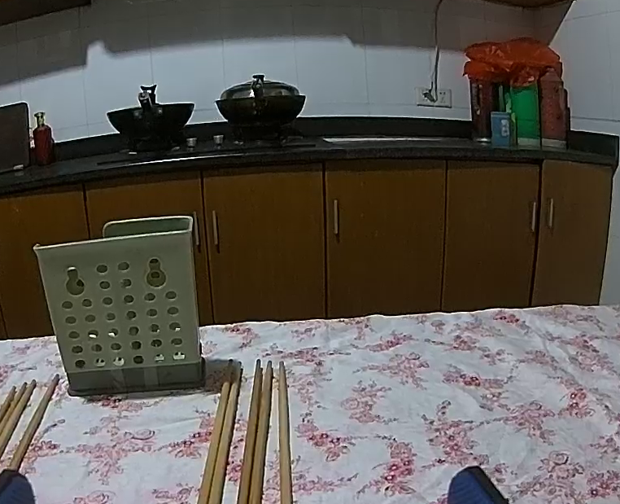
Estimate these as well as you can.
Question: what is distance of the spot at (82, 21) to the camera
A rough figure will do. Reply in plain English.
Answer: The picture puts the spot at (82, 21) at a depth of 1.8 metres.

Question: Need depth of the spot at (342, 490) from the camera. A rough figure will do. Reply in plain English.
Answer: The depth of the spot at (342, 490) is 0.3 metres.

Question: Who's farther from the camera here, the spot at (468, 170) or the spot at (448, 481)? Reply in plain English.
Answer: Out of the spot at (468, 170) and the spot at (448, 481), the one further from the camera is the spot at (468, 170).

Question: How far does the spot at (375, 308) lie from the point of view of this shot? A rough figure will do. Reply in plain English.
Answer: Seen from the camera, the spot at (375, 308) lies at a depth of 1.7 metres.

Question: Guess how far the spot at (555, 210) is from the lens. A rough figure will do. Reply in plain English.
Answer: Along the camera's viewing axis, the spot at (555, 210) is 1.7 metres out.

